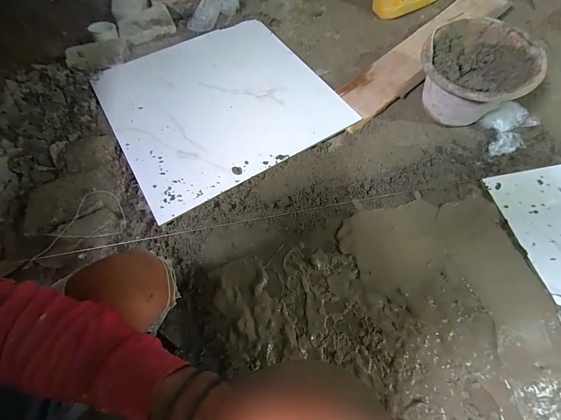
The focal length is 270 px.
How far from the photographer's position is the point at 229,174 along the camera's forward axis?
26.74 inches

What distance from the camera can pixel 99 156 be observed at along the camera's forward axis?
74.2 centimetres

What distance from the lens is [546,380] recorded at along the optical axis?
18.45 inches

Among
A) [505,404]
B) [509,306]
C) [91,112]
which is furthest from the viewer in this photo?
[91,112]

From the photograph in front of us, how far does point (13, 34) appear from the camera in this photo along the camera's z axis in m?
1.017

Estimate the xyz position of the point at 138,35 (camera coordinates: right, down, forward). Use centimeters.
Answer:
(-51.1, -62.9, 98.2)

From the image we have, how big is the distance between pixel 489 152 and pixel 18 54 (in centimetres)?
161.3

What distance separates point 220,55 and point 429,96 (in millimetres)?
636

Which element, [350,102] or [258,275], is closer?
[258,275]

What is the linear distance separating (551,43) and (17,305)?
144.3 centimetres

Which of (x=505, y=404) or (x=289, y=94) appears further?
(x=289, y=94)

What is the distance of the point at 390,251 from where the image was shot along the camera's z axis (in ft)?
1.873

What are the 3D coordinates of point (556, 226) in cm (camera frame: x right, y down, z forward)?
(58.7, 3.5, 58.3)

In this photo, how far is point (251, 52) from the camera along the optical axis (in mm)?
892

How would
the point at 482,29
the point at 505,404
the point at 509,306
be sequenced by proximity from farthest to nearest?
1. the point at 482,29
2. the point at 509,306
3. the point at 505,404

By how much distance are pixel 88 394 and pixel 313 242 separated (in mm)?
441

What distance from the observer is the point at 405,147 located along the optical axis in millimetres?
720

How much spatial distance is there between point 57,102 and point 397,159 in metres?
1.041

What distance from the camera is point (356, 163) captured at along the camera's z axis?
699mm

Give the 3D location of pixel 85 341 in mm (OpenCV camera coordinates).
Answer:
(-172, 116, 241)

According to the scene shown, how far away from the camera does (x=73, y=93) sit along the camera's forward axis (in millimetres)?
845

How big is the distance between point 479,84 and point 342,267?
0.488m
